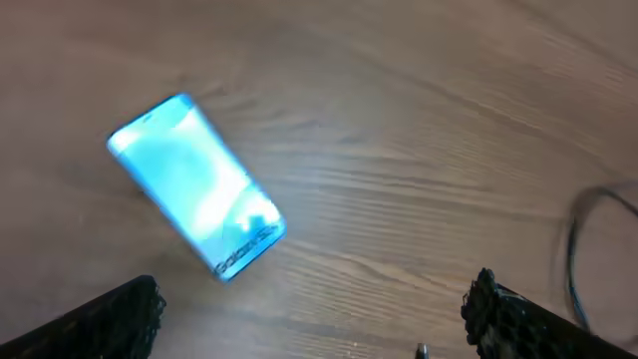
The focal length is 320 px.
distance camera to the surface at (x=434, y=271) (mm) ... 357
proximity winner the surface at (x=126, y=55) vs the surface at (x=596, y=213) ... surface at (x=126, y=55)
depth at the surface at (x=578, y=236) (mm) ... 434
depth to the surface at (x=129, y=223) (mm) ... 269
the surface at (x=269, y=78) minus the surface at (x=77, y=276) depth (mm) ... 62
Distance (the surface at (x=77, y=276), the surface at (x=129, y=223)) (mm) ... 54
